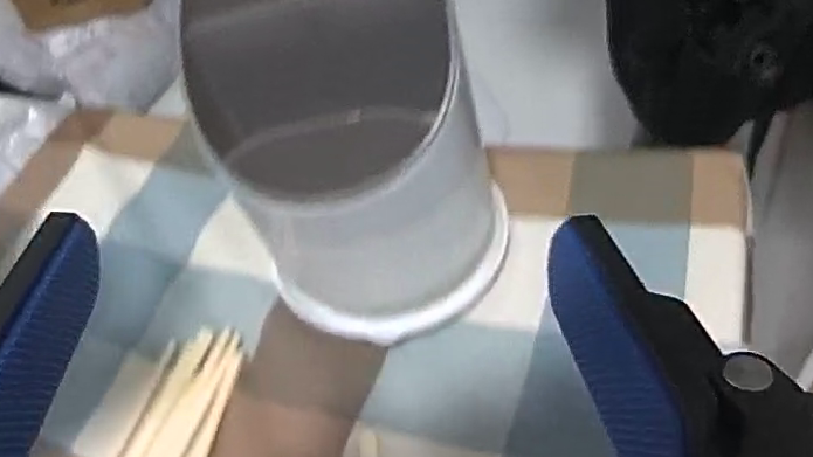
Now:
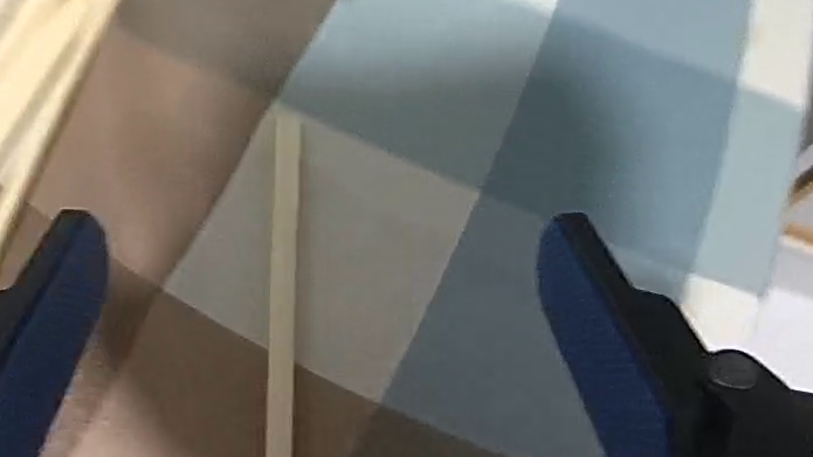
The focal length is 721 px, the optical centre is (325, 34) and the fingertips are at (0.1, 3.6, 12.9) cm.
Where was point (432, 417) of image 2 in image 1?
out of view
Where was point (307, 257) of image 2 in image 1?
out of view
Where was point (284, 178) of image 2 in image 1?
out of view
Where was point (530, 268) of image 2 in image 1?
out of view
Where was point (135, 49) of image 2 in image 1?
[253, 403]
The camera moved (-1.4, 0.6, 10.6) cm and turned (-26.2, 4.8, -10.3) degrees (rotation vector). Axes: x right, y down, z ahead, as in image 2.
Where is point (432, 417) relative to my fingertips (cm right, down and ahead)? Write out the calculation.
In image 1: out of view, so can't triangulate
Estimated depth ≈ 15.4 cm
Right of the camera ≈ 2.6 cm
Down from the camera ≈ 9.2 cm
From the fingertips = (right, down, depth) - fingertips = (2.6, 9.2, 15.4) - (0.1, 3.6, 12.9) = (2.5, 5.6, 2.5) cm
Is that point where the fingertips would close? no
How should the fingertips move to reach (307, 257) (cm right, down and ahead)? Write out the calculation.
In image 1: out of view, so can't triangulate
Estimated depth ≈ 17.7 cm
Right of the camera ≈ -0.5 cm
Down from the camera ≈ 5.7 cm
From the fingertips = (right, down, depth) - fingertips = (-0.5, 5.7, 17.7) - (0.1, 3.6, 12.9) = (-0.6, 2.1, 4.8) cm
Is that point where the fingertips would close? no
